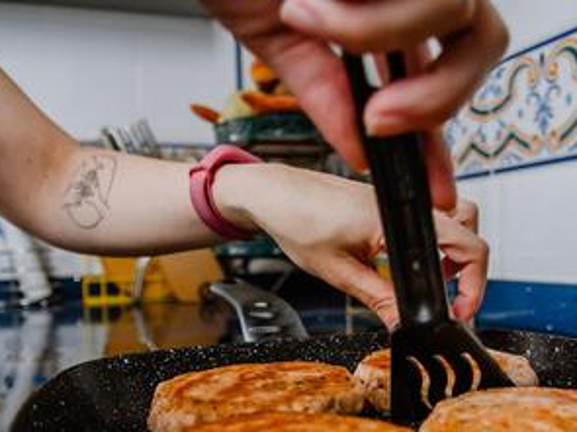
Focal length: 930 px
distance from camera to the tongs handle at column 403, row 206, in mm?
450 millimeters

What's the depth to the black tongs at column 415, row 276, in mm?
479 millimeters

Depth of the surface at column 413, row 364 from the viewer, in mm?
510 millimeters

